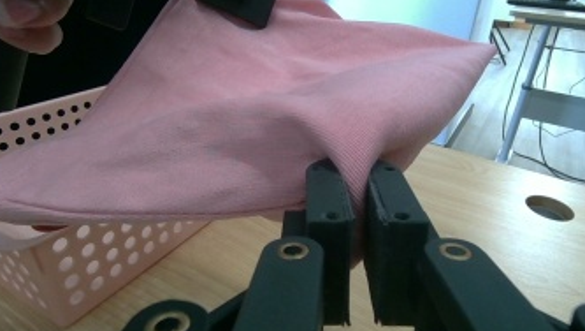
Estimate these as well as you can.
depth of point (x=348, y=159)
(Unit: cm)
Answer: 9.9 cm
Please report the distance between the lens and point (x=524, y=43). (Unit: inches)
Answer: 162.4 in
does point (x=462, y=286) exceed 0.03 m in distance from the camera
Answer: yes
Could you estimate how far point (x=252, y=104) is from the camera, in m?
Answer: 0.124 m
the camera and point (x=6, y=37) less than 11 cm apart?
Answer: no
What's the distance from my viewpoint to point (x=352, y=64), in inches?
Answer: 7.5 in
